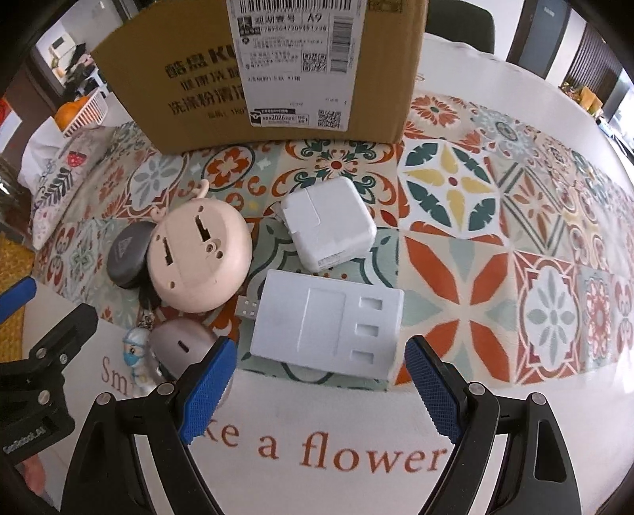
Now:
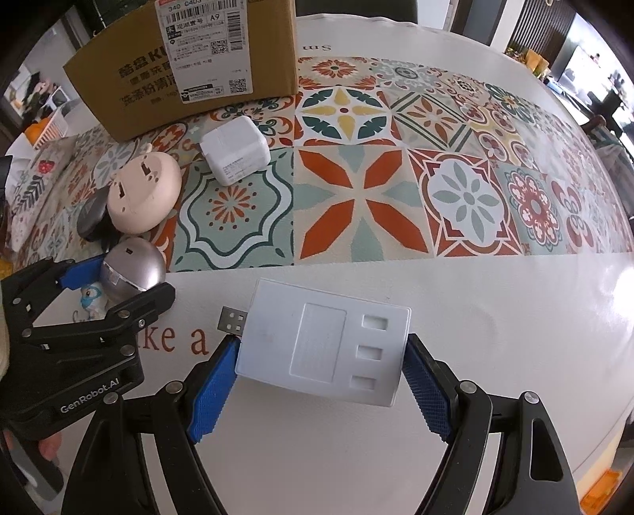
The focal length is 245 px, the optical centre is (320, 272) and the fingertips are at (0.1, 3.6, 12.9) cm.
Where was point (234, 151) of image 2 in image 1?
[334, 239]
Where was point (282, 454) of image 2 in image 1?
out of view
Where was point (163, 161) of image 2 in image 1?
[228, 223]
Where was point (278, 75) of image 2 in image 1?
[386, 116]
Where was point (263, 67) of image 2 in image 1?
[368, 101]
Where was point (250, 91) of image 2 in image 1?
[344, 129]
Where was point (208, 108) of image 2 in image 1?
[283, 136]
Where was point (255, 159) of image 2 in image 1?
[358, 249]
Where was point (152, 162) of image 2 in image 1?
[212, 220]
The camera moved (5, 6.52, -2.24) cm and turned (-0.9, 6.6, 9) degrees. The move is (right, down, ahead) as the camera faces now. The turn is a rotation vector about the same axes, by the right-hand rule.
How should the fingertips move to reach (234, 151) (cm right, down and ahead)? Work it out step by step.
In image 1: (334, 239)
Lens distortion: too large to triangulate
Depth by eye ~ 14.6 cm
Right of the camera ~ -5.9 cm
Down from the camera ~ -8.3 cm
Offset = (right, down, depth) - fingertips = (-5.9, -8.3, 14.6) - (0.1, 3.6, 12.9) = (-6.0, -11.9, 1.7) cm
Between the fingers? no
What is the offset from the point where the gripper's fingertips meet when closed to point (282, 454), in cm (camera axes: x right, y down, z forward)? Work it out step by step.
In image 1: out of view, so can't triangulate
Depth by eye ~ 12.1 cm
Right of the camera ~ -2.4 cm
Down from the camera ~ 11.4 cm
Offset = (right, down, depth) - fingertips = (-2.4, 11.4, 12.1) - (0.1, 3.6, 12.9) = (-2.5, 7.8, -0.8) cm
Between the fingers? no
